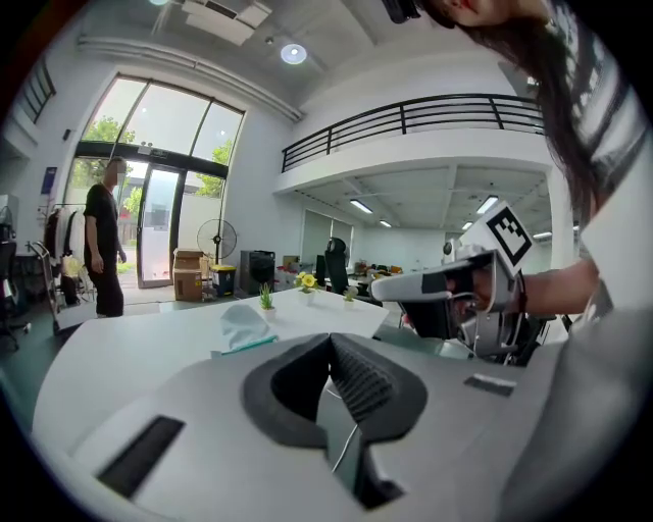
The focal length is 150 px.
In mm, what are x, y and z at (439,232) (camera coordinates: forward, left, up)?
(5002, -4236, 978)

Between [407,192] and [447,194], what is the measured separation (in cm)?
92.0

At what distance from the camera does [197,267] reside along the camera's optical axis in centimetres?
235.2

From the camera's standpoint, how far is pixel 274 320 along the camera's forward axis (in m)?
0.535

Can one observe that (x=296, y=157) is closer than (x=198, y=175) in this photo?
No

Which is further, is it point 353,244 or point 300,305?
point 353,244

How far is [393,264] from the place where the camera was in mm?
6038

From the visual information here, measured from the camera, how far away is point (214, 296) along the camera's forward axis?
2.317m

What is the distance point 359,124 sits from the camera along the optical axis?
2.318 metres

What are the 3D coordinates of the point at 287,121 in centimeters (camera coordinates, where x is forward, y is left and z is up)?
(345.2, 114.3, 394.1)

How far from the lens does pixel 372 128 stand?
7.291ft

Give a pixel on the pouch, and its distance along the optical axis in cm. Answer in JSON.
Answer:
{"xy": [243, 324], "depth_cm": 42.0}

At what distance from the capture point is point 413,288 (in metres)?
0.135

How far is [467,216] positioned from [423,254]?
7.030 ft

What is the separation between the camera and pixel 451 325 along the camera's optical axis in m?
0.144

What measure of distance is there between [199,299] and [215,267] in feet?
2.056

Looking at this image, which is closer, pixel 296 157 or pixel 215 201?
pixel 215 201

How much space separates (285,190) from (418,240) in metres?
5.087
